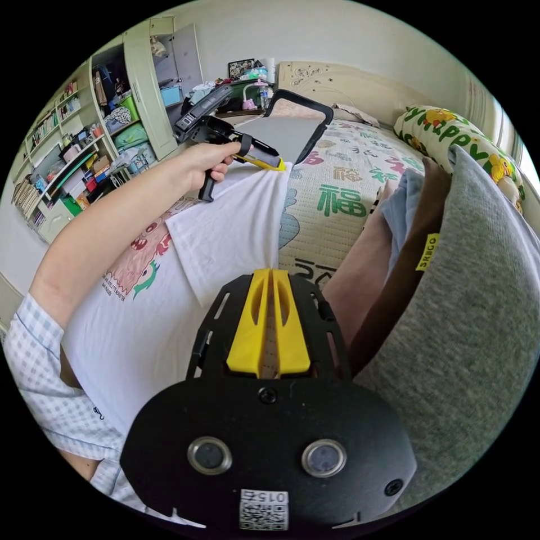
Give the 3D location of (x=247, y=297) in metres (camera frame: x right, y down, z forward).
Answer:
(-0.015, 0.014, 0.092)

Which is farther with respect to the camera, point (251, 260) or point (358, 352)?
point (251, 260)

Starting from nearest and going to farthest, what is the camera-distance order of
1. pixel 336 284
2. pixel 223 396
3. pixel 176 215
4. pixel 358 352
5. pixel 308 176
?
pixel 223 396
pixel 358 352
pixel 336 284
pixel 176 215
pixel 308 176

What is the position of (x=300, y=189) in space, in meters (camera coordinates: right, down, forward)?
(0.060, -0.181, 0.309)

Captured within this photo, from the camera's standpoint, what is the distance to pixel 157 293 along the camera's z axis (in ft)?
0.621

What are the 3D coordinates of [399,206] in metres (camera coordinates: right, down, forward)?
(0.147, -0.078, 0.137)

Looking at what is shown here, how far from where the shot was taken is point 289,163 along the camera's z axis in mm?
339

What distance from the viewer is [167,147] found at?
1553 mm

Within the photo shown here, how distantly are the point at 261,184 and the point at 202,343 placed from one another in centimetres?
30.7

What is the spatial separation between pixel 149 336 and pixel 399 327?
0.255m

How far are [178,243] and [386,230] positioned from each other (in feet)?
1.008

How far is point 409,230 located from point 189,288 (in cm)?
24.8

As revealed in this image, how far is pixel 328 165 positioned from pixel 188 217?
389mm

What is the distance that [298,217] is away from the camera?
0.264 meters

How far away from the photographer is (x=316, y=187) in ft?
1.023

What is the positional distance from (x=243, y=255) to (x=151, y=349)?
17.5 cm

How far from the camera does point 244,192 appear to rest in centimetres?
27.9

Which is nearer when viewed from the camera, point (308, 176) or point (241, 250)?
point (241, 250)

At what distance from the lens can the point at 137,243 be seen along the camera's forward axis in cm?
24.2

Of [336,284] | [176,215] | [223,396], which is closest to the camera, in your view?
[223,396]

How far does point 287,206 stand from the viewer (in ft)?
0.919

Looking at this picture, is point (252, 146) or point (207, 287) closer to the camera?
point (207, 287)

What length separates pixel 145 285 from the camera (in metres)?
0.197
